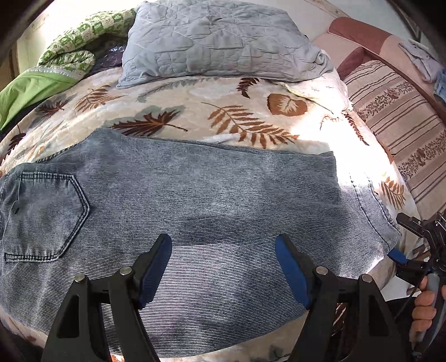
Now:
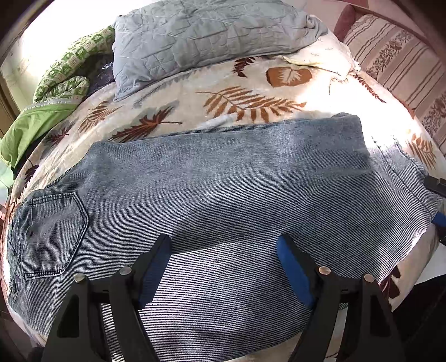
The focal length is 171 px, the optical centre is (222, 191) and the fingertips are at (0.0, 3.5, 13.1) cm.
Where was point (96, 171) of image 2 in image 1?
[100, 159]
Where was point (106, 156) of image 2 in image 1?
[110, 145]
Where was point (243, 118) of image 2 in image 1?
[244, 140]
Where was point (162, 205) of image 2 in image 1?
[170, 207]
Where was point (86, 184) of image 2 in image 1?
[87, 169]
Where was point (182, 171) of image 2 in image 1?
[190, 178]
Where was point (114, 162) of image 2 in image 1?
[118, 153]
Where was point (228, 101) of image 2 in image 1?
[231, 119]
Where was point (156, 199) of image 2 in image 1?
[164, 200]
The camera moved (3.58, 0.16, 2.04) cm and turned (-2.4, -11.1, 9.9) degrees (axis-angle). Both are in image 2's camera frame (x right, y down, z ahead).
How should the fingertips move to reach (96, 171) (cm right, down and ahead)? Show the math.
Match in image 1: (100, 159)
Lens distortion: too large to triangulate
Estimated depth ≈ 16.4 cm
Right of the camera ≈ -15.1 cm
Down from the camera ≈ -2.4 cm
From the fingertips = (right, down, depth) - fingertips = (-15.1, -2.4, 16.4) - (0.0, 3.5, 13.1) = (-15.1, -5.9, 3.3) cm
Would the fingertips close on that exact spot? no
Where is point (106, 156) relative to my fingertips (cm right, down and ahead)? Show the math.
Match in image 1: (110, 145)
Lens distortion: too large to triangulate
Estimated depth ≈ 17.3 cm
Right of the camera ≈ -14.3 cm
Down from the camera ≈ -4.4 cm
From the fingertips = (right, down, depth) - fingertips = (-14.3, -4.4, 17.3) - (0.0, 3.5, 13.1) = (-14.3, -7.9, 4.2) cm
Would the fingertips close on that exact spot? no
